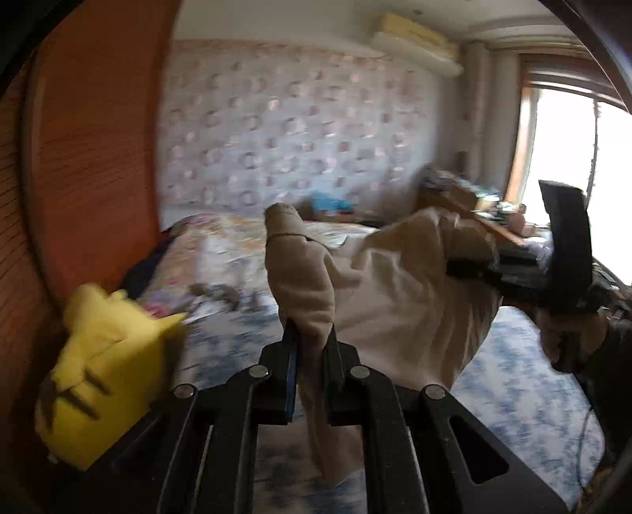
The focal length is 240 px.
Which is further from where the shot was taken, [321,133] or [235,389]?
[321,133]

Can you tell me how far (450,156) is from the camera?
197.0cm

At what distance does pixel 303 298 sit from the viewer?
0.106 metres

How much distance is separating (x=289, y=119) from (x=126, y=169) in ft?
4.454

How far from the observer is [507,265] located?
0.191m

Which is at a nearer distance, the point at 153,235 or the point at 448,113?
the point at 153,235

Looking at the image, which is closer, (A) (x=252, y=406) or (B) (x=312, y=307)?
(A) (x=252, y=406)

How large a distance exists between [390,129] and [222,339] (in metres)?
2.101

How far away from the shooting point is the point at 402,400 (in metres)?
0.067

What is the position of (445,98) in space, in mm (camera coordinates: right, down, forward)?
(1295, -1593, 1640)

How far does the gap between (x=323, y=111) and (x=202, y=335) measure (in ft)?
6.196

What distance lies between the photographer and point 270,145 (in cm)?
171.2

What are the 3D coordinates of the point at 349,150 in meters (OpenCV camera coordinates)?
(0.335, -0.957, 1.833)

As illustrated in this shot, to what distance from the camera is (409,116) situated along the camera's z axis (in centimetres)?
171.8

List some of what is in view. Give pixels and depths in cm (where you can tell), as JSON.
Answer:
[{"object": "beige garment", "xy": [395, 285], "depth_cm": 17.9}, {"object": "cluttered desk", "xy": [466, 194], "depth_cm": 154.4}, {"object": "yellow plush toy", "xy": [107, 372]}, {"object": "blue-and-white bed sheet", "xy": [514, 395]}]

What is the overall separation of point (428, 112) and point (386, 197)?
37.25 inches

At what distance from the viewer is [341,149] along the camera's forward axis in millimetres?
1826

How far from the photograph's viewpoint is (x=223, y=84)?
4.531ft
